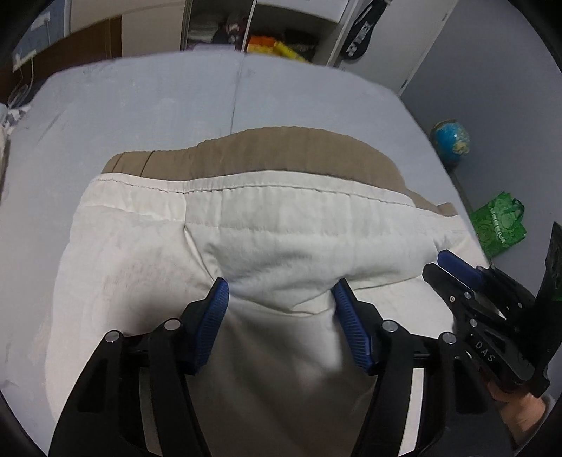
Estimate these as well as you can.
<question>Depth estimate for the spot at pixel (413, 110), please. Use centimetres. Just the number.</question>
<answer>157.2</answer>
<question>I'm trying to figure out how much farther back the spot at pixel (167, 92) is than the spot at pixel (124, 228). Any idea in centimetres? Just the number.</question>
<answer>24.8</answer>
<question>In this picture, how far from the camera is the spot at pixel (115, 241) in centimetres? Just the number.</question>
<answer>12.4</answer>
